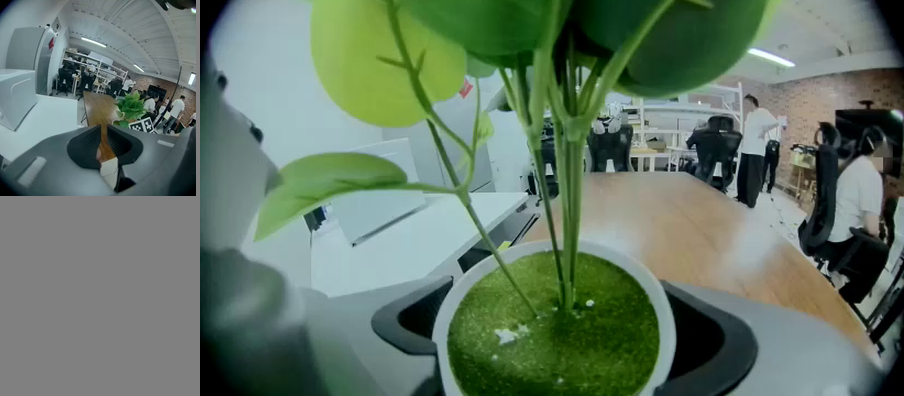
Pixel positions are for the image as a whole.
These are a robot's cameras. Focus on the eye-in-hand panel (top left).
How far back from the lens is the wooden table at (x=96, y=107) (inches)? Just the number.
26

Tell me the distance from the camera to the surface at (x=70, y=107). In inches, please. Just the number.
19

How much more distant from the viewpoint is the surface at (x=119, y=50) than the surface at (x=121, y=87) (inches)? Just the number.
16

